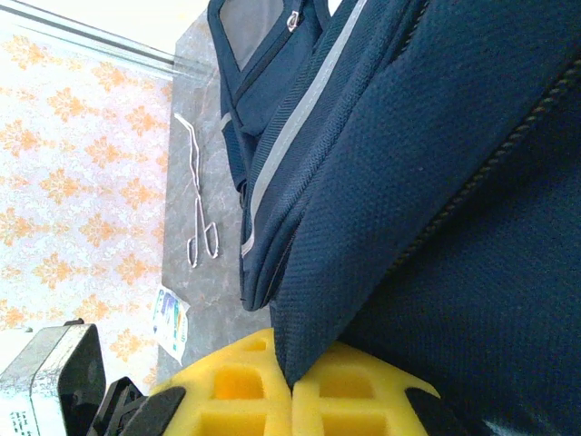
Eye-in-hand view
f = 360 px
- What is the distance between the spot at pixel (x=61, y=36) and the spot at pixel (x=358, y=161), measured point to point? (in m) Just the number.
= 0.719
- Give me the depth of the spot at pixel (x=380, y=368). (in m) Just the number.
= 0.070
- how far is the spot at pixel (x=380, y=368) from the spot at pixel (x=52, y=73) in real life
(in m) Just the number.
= 0.727
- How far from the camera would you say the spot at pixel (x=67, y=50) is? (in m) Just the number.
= 0.607
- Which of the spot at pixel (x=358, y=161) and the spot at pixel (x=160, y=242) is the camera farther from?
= spot at pixel (x=160, y=242)
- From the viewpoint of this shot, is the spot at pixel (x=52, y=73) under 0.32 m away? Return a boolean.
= False
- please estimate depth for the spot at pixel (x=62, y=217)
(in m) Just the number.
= 0.598
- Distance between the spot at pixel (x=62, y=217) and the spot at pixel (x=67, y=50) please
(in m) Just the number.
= 0.289
